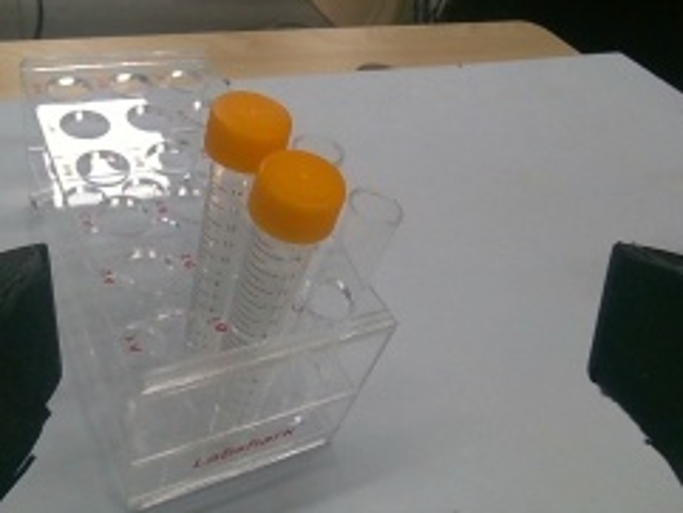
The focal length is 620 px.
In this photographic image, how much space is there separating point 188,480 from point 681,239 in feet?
1.106

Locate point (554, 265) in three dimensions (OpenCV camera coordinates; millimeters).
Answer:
(112, 5, 347)

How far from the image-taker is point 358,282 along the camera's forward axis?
0.582ft

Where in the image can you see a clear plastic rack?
(228,403)

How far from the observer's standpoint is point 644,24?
1147mm

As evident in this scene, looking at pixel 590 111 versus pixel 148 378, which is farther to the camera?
pixel 590 111

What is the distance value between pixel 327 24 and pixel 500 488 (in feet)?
6.943

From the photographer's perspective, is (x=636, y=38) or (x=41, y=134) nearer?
(x=41, y=134)

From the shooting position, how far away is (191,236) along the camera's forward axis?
187mm

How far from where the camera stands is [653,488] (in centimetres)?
26.0

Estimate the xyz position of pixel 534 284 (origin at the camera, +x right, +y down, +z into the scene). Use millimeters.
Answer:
(97, 15, 331)

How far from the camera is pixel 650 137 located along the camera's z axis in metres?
0.493

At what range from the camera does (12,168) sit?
0.284 metres

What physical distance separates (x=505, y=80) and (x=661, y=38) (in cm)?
78.5

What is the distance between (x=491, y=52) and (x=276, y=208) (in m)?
0.508

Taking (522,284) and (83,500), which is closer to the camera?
(83,500)

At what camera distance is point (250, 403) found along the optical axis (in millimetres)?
178

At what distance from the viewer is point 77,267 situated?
0.564 feet
